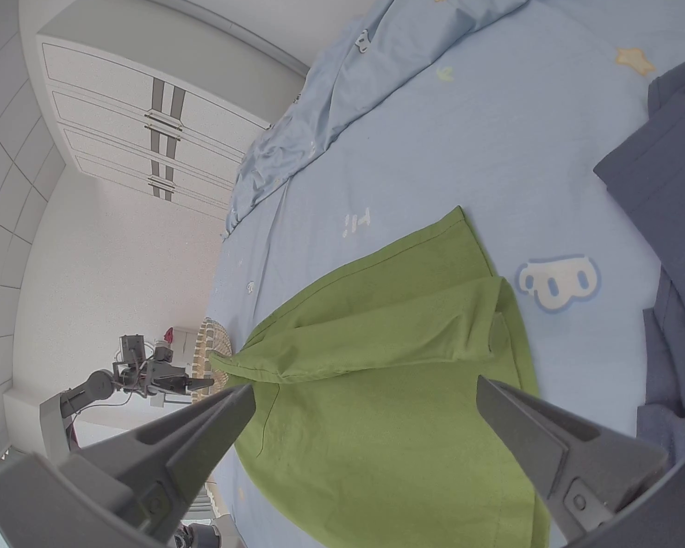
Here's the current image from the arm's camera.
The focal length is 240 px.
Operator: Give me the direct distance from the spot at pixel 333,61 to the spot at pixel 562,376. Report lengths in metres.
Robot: 0.638 m
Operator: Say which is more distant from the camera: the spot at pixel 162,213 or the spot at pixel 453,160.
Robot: The spot at pixel 162,213
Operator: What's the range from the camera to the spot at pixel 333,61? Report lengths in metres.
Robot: 0.422 m
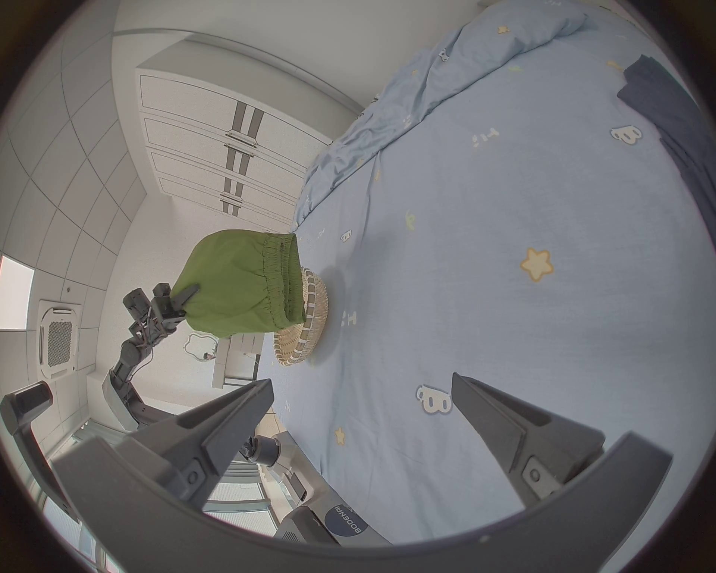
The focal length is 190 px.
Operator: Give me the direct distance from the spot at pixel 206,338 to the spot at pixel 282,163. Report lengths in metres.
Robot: 3.077 m
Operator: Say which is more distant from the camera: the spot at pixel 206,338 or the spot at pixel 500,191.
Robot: The spot at pixel 206,338
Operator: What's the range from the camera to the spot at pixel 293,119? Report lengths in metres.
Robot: 0.897 m
